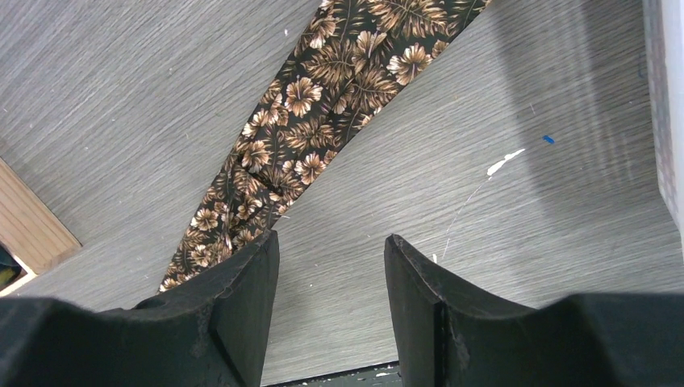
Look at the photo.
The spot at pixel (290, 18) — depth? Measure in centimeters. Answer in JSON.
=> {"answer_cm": 21.9}
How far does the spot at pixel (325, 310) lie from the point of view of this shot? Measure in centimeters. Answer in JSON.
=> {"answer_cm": 32.0}
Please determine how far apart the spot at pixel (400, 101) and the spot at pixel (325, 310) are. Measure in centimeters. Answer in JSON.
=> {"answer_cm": 19.8}
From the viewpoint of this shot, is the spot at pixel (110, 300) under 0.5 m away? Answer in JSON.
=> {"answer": true}
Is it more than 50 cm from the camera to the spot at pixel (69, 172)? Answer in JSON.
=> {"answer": false}
